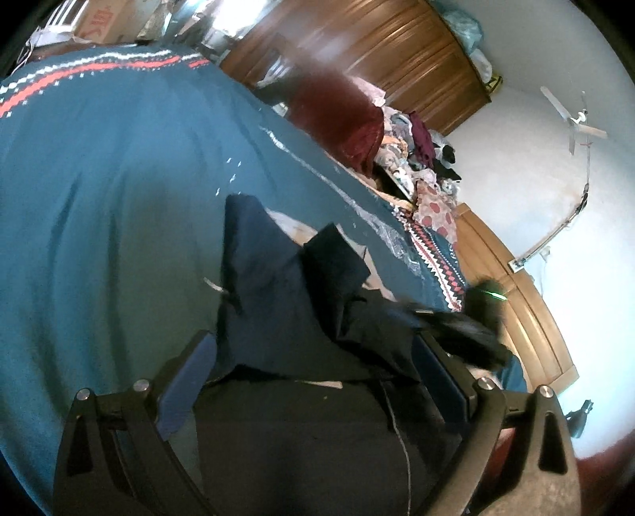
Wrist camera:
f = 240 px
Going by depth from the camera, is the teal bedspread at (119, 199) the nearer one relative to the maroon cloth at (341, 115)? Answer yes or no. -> yes
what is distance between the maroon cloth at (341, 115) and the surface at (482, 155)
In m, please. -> 1.337 meters
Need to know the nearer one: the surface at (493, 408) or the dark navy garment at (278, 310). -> the surface at (493, 408)
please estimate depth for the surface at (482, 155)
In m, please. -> 1.618 meters
